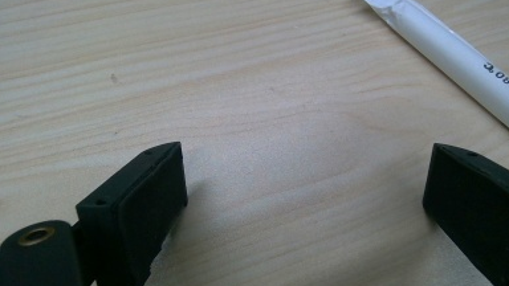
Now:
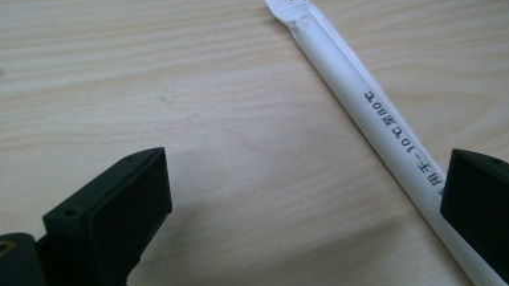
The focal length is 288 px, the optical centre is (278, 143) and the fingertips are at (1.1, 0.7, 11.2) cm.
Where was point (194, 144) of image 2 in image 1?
[315, 129]
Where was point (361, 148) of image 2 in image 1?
[485, 121]
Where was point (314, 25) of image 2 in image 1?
[411, 8]
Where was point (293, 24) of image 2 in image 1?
[388, 9]
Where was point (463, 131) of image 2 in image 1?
out of view
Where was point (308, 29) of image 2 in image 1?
[406, 12]
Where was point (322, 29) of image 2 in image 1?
[420, 11]
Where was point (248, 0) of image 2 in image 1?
out of view
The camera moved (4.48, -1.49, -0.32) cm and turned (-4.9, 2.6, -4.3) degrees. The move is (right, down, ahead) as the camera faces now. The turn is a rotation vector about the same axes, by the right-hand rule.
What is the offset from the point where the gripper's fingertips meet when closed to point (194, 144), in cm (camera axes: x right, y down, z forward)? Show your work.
In image 1: (315, 129)
Lens distortion: small
Without the rotation = (315, 129) rotated by (4.9, -2.6, 4.3) degrees = (304, 107)
Parallax in x = 304 - 194 = 110 px
Pixels from centre = 304 - 278 = 26 px
Depth = (focal length * move right - pixels from centre * move ahead) / parallax = (288 * 4.48 - 26 * (-0.32)) / 110 = (1290.24 - (-8.32)) / 110 = 1298.56 / 110 = 11.8 cm
Right of the camera = (x - centre x) * depth / focal length = (194 - 278) * 11.8 / 288 = -3.4 cm
Down from the camera = (y - centre y) * depth / focal length = (144 - 143) * 11.8 / 288 = 0.0 cm
Offset = (right, down, depth) - fingertips = (-3.4, 0.0, 11.8) - (1.1, 0.7, 11.2) = (-4.5, -0.7, 0.6) cm
Between the fingers? maybe
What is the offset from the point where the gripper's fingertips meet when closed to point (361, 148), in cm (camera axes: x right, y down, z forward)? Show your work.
In image 1: (485, 121)
Lens distortion: small
Without the rotation = (485, 121) rotated by (4.9, -2.6, 4.3) degrees = (469, 112)
Parallax in x = 469 - 361 = 108 px
Pixels from centre = 469 - 278 = 191 px
Depth = (focal length * move right - pixels from centre * move ahead) / parallax = (288 * 4.48 - 191 * (-0.32)) / 108 = (1290.24 - (-61.12)) / 108 = 1351.36 / 108 = 12.5 cm
Right of the camera = (x - centre x) * depth / focal length = (361 - 278) * 12.5 / 288 = 3.6 cm
Down from the camera = (y - centre y) * depth / focal length = (148 - 143) * 12.5 / 288 = 0.2 cm
Offset = (right, down, depth) - fingertips = (3.6, 0.2, 12.5) - (1.1, 0.7, 11.2) = (2.5, -0.5, 1.3) cm
Between the fingers? maybe
